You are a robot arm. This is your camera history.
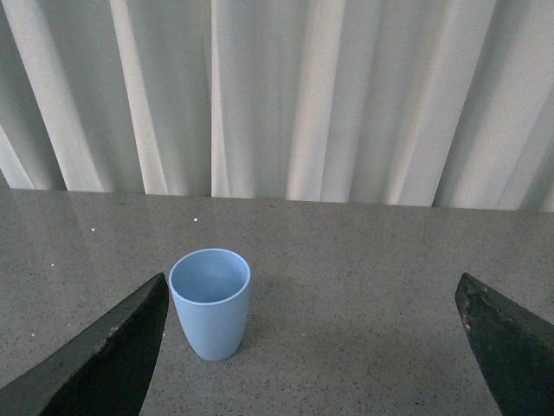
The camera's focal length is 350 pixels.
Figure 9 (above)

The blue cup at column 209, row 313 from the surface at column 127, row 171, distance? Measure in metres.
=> About 0.486 meters
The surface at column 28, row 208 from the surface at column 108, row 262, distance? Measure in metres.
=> About 0.266 meters
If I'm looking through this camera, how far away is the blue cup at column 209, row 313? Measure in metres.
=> About 0.314 meters
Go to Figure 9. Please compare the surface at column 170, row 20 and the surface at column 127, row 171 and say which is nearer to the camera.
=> The surface at column 170, row 20
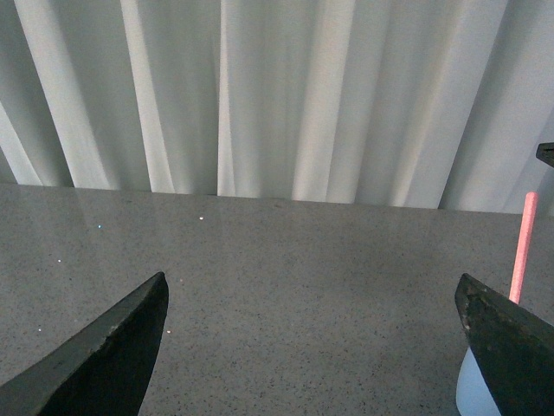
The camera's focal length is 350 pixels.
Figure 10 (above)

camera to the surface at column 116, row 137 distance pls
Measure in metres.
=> About 0.661 meters
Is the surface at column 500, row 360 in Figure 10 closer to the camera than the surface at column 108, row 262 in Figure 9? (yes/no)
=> Yes
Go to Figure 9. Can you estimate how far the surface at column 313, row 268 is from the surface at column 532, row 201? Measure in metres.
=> About 0.492 meters
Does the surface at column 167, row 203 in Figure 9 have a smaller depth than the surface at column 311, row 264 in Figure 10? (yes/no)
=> No
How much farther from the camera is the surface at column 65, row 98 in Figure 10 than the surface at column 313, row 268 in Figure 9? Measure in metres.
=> 0.078 meters
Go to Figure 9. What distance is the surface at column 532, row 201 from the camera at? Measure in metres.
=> About 0.677 meters
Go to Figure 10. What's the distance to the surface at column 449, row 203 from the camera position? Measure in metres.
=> About 0.686 meters
